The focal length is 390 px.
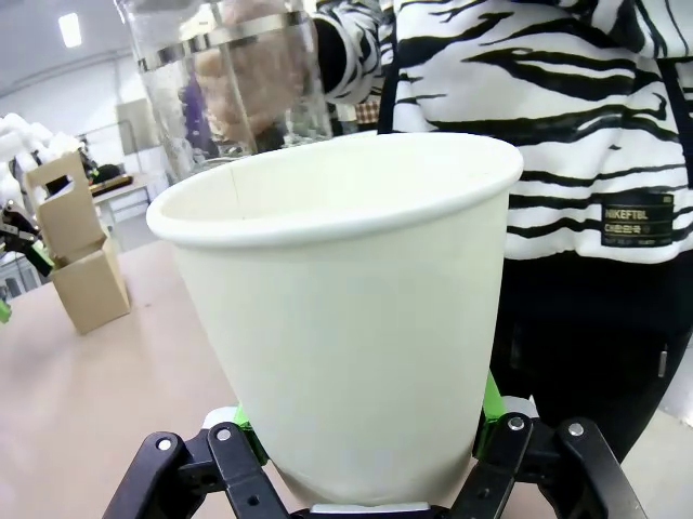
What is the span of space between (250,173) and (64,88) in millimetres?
6444

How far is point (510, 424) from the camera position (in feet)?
0.302

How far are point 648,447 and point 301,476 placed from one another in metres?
1.409

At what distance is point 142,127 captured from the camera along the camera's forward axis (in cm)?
516.3

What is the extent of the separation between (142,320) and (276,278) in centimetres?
45.7

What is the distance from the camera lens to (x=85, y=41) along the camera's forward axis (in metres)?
3.506

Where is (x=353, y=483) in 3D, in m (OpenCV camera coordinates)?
(0.002, 0.054, 0.088)

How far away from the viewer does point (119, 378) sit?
0.335 meters

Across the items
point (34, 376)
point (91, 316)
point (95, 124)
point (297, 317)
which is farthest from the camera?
point (95, 124)

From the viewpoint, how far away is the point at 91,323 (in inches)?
17.07

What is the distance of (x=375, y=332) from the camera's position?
0.064 m

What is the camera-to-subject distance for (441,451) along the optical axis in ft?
0.289

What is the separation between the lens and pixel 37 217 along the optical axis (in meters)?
0.427

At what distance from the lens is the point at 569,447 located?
3.08 inches

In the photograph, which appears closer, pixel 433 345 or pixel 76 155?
pixel 433 345

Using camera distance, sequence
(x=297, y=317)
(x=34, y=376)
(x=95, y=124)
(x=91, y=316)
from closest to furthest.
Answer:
(x=297, y=317) → (x=34, y=376) → (x=91, y=316) → (x=95, y=124)

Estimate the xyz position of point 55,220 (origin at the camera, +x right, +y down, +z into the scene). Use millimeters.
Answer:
(-412, -69, 448)

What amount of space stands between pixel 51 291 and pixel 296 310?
759 mm

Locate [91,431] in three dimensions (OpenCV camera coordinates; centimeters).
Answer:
(-21.7, 14.0, 26.6)

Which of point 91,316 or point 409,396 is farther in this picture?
point 91,316

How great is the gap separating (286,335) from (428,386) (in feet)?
0.099

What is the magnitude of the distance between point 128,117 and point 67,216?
5820 mm

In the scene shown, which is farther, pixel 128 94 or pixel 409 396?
pixel 128 94
